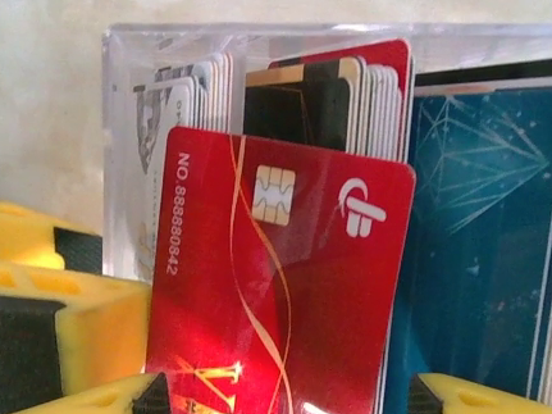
<question>Can you measure the surface at (282,256) to the surface at (49,194) (cm)? No need to be exact. Say it as you would aloud.</question>
<answer>eleven centimetres</answer>
<question>Which one's nearer, the surface at (227,269) or the surface at (542,410)?</question>
<answer>the surface at (542,410)</answer>
<question>The red VIP card @ (273,318) is how far from the camera (cm)? No need to be exact. Say it as you would aloud.</question>
<answer>ten centimetres</answer>
